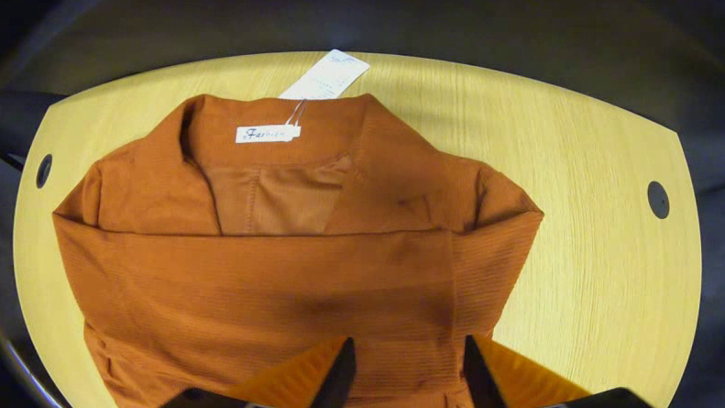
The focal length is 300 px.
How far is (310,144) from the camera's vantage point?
0.882ft

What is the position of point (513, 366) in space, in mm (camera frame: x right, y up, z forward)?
(58, -74, 89)

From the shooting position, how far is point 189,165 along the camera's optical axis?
0.769 feet

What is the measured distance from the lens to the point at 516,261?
228 millimetres

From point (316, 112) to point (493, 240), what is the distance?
21.6cm

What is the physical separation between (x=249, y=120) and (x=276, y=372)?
0.256m

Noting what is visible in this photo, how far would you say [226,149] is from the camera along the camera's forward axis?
0.264 m

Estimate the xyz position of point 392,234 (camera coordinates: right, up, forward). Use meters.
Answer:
(0.025, -0.028, 0.238)

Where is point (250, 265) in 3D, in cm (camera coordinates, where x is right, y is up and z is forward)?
(-9.2, -5.4, 22.1)

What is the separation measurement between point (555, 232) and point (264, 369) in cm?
30.6

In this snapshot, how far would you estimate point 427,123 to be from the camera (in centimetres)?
27.5

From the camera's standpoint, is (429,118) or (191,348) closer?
(191,348)

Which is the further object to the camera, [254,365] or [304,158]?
[304,158]

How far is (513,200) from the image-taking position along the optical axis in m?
0.239

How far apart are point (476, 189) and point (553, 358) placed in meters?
0.211

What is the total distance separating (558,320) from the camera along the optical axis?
0.217 m

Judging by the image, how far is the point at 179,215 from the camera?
0.742ft

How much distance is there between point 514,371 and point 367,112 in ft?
0.854

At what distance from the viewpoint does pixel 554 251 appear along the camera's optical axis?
24.0 cm

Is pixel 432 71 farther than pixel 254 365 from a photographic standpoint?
Yes

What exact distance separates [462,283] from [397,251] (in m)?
0.063
